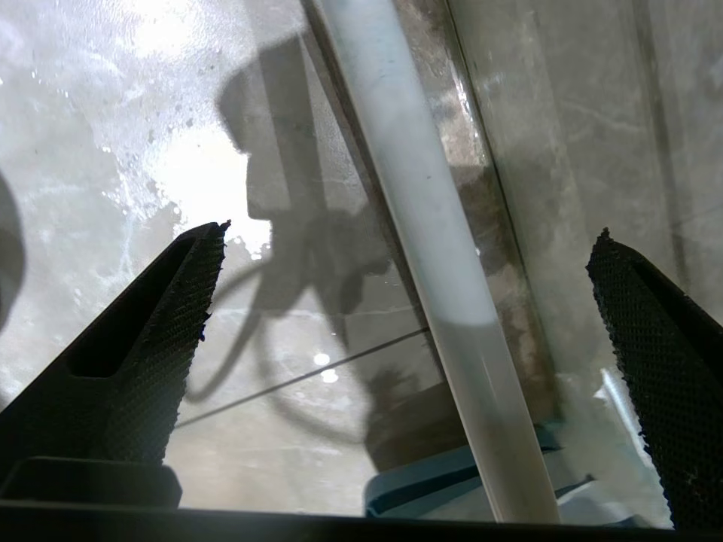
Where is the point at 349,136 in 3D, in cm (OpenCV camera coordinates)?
(-0.6, -6.4, 23.1)

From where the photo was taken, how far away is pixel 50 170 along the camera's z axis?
222 millimetres

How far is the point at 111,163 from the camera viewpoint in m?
0.224

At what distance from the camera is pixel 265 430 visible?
27.1 cm

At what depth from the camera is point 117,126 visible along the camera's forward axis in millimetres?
220

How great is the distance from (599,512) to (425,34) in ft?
0.660

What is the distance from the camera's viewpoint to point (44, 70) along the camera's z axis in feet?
0.692

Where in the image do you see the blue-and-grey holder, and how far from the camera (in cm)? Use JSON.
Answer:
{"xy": [422, 475], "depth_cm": 22.8}

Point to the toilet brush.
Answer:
[436, 249]

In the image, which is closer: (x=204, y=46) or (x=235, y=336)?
(x=204, y=46)

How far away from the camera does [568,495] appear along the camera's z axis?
0.187 m

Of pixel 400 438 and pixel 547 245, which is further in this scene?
pixel 400 438

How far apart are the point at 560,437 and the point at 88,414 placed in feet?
0.684

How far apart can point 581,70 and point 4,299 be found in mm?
295

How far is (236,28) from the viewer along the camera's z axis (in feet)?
0.701

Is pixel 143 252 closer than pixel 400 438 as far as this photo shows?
Yes

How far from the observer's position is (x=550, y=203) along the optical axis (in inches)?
8.03

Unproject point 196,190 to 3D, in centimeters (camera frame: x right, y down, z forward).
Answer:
(-7.8, -3.8, 23.1)

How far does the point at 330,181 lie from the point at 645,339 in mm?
165
